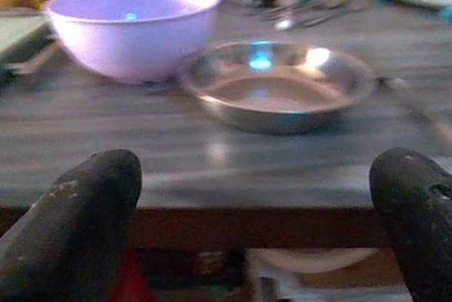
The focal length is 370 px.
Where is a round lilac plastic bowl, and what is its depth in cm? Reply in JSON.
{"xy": [130, 35], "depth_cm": 26.1}
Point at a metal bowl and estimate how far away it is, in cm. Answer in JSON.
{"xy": [270, 88], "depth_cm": 30.6}
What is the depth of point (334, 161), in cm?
23.0
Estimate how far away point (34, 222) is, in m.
0.07
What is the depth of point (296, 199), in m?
0.21
